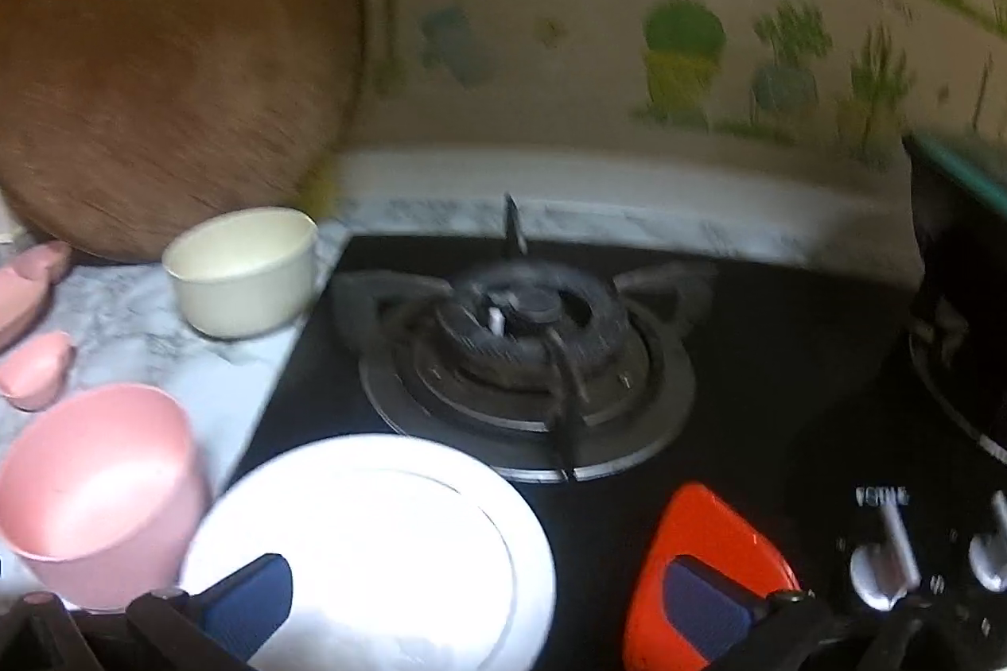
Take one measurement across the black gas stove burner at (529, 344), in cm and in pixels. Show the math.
Physical size ≈ 21.4 cm
Endpoints: (338, 277), (692, 402)
Size in the image = √((692 - 338)² + (402 - 277)²) = 375 px
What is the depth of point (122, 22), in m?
0.314
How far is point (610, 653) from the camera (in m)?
0.221
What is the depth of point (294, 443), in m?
0.308
